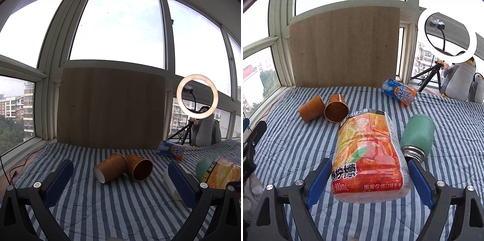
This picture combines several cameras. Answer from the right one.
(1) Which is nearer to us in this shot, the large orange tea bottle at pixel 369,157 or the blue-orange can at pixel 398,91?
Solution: The large orange tea bottle
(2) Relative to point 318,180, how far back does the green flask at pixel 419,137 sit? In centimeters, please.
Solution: 14.4 cm
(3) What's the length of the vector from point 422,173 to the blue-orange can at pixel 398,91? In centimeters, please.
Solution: 35.7 cm
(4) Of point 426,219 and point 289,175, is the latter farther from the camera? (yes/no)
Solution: Yes
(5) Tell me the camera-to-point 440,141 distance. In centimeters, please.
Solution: 28.0 cm
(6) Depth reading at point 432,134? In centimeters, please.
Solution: 23.1 cm
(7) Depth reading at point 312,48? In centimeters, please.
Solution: 44.0 cm
